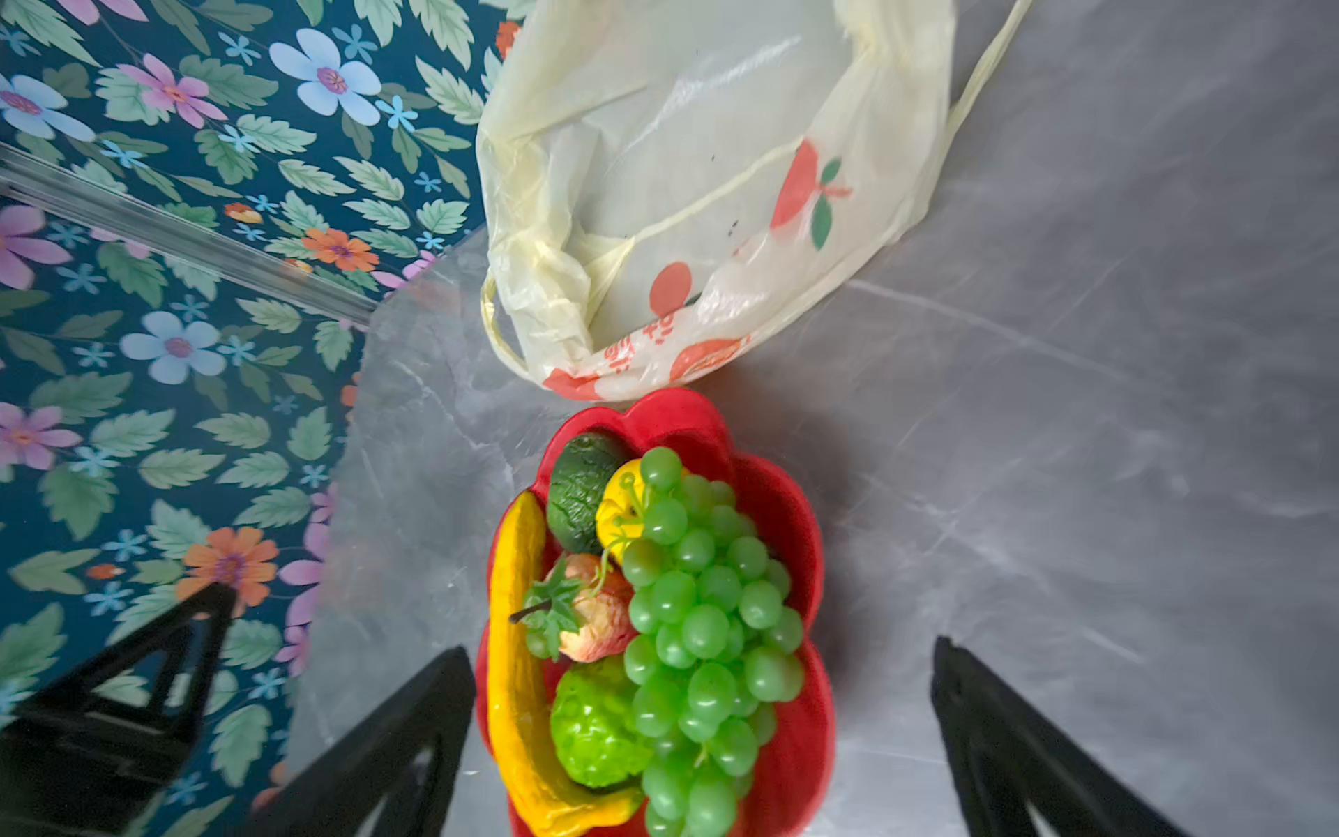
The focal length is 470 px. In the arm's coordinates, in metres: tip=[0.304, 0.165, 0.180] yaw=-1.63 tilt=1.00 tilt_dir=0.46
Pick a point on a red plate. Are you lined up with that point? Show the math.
Red plate: pixel (676, 420)
Going straight down, the gripper lands at: (914, 623)
Offset right in the picture ≈ -0.103 m
Offset up in the picture ≈ 0.103 m
Picture right, in the arm's axes = (cos(yaw), sin(yaw)) = (cos(-1.63), sin(-1.63)) = (-0.059, -0.998)
Picture up, in the arm's axes = (-sin(yaw), cos(yaw)) = (0.998, -0.059)
Move = offset right * picture right + offset up * picture up = -0.103 * (-0.059, -0.998) + 0.103 * (0.998, -0.059) = (0.109, 0.097) m
Goal = tip + move = (0.304, 0.165) + (0.109, 0.097) = (0.413, 0.262) m
Length of the move = sqrt(0.109^2 + 0.097^2) = 0.146 m
Lined up (within 0.02 m)? 0.146 >= 0.02, so no
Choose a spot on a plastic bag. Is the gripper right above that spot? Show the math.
Plastic bag: pixel (713, 146)
Going straight down, the gripper lands at: (914, 623)
Offset right in the picture ≈ -0.104 m
Offset up in the picture ≈ 0.341 m
Picture right, in the arm's axes = (cos(yaw), sin(yaw)) = (cos(-1.63), sin(-1.63)) = (-0.059, -0.998)
Picture up, in the arm's axes = (-sin(yaw), cos(yaw)) = (0.998, -0.059)
Move = offset right * picture right + offset up * picture up = -0.104 * (-0.059, -0.998) + 0.341 * (0.998, -0.059) = (0.346, 0.084) m
Goal = tip + move = (0.304, 0.165) + (0.346, 0.084) = (0.650, 0.249) m
Length of the move = sqrt(0.346^2 + 0.084^2) = 0.356 m
Lined up (within 0.02 m)? 0.356 >= 0.02, so no
